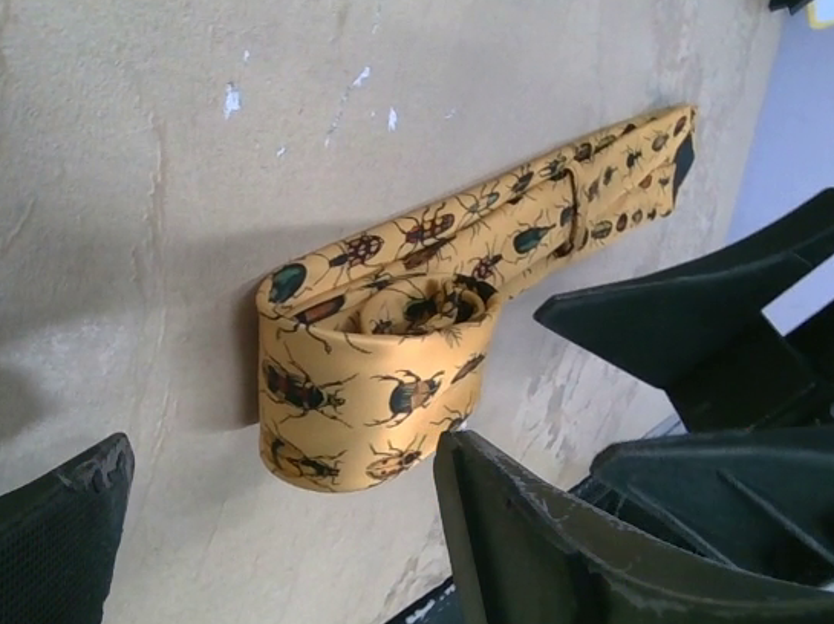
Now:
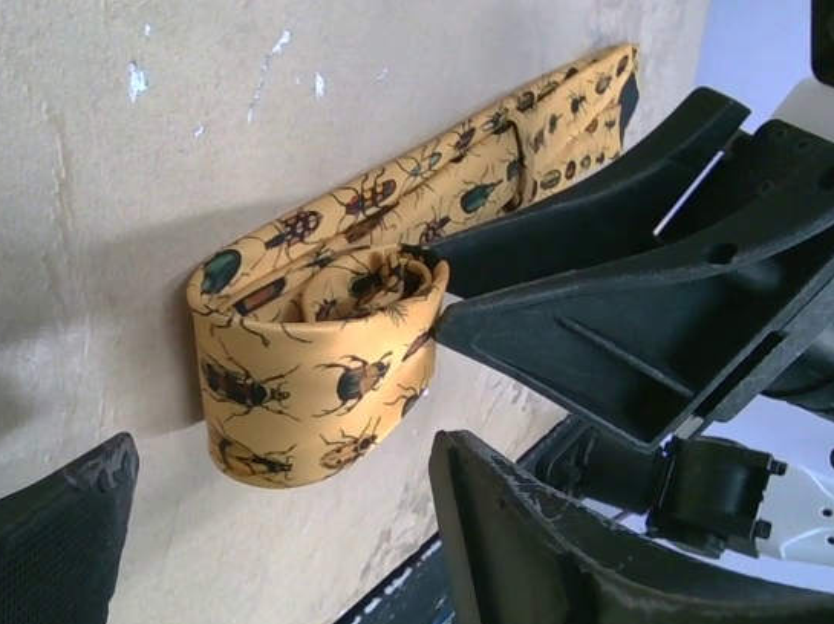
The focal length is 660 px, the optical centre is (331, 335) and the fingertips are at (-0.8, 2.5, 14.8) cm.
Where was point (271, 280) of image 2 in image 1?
[332, 297]
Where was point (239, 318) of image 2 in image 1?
[304, 325]
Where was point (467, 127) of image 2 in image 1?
[525, 171]
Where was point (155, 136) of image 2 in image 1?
[242, 152]
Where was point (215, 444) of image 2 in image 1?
[267, 444]
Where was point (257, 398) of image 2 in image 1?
[314, 402]
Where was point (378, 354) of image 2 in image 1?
[431, 372]
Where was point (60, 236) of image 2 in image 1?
[150, 234]
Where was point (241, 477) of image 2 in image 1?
[288, 478]
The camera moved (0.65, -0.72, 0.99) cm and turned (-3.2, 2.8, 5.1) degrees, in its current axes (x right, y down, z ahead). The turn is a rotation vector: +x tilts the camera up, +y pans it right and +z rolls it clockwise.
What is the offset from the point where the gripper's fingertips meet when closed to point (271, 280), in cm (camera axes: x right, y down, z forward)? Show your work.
Same point in image 1: (332, 297)
Lens distortion: small
With the camera's turn undone = (332, 297) rotated by (3.2, -2.8, -5.1) degrees = (295, 261)
Shift in x = 295 - 271 = 24 px
Pixels from centre = 295 - 331 = -36 px
Depth = (focal length * move right - pixels from centre * move ahead) / shift = (660 * 0.65 - (-36) * 0.99) / 24 = (429 - (-35.64)) / 24 = 464.64 / 24 = 19.4 cm
Right of the camera = (x - centre x) * depth / focal length = (271 - 331) * 19.4 / 660 = -1.8 cm
Down from the camera = (y - centre y) * depth / focal length = (280 - 335) * 19.4 / 660 = -1.6 cm
Offset = (right, down, depth) - fingertips = (-1.8, -1.6, 19.4) - (-0.8, 2.5, 14.8) = (-1.0, -4.1, 4.6) cm
Between the fingers? no
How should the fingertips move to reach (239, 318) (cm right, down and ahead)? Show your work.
Same point in image 1: (304, 325)
Lens distortion: small
With the camera's turn undone = (304, 325) rotated by (3.2, -2.8, -5.1) degrees = (269, 292)
Shift in x = 269 - 239 = 30 px
Pixels from centre = 269 - 331 = -62 px
Depth = (focal length * move right - pixels from centre * move ahead) / shift = (660 * 0.65 - (-62) * 0.99) / 30 = (429 - (-61.38)) / 30 = 490.38 / 30 = 16.3 cm
Right of the camera = (x - centre x) * depth / focal length = (239 - 331) * 16.3 / 660 = -2.3 cm
Down from the camera = (y - centre y) * depth / focal length = (318 - 335) * 16.3 / 660 = -0.4 cm
Offset = (right, down, depth) - fingertips = (-2.3, -0.4, 16.3) - (-0.8, 2.5, 14.8) = (-1.5, -2.9, 1.5) cm
Between the fingers? no
